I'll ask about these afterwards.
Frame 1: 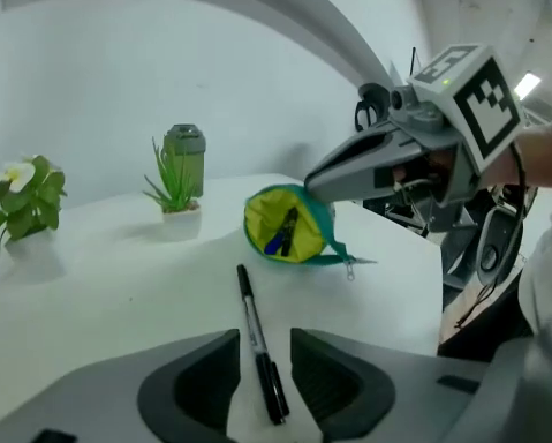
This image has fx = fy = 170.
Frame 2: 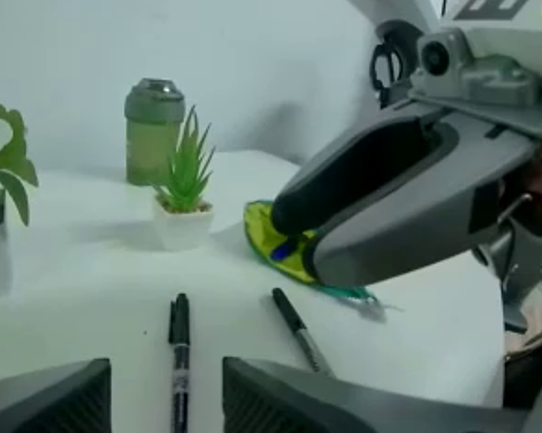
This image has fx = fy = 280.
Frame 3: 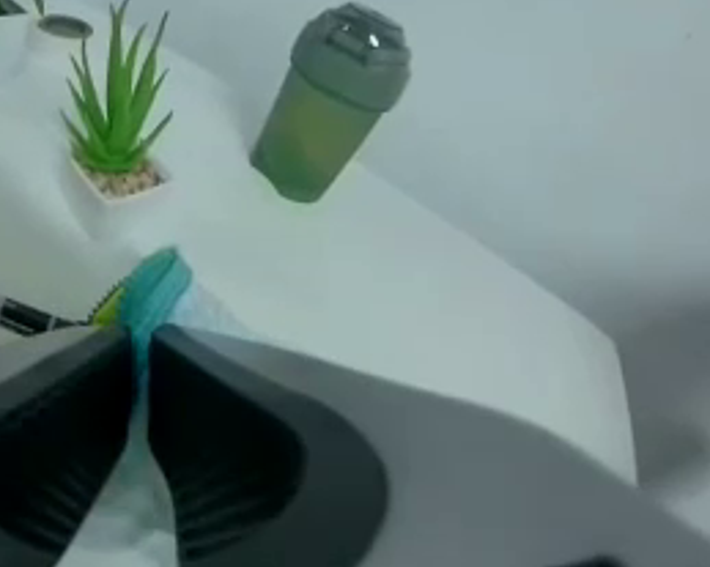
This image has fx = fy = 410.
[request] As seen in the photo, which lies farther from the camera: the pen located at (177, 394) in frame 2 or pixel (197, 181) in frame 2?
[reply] Pixel (197, 181) in frame 2
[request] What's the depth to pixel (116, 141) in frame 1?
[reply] 34.7 centimetres
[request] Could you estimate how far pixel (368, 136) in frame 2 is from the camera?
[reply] 14.9 centimetres
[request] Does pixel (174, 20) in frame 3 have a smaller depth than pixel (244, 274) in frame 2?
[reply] No
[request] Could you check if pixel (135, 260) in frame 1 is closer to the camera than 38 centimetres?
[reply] Yes
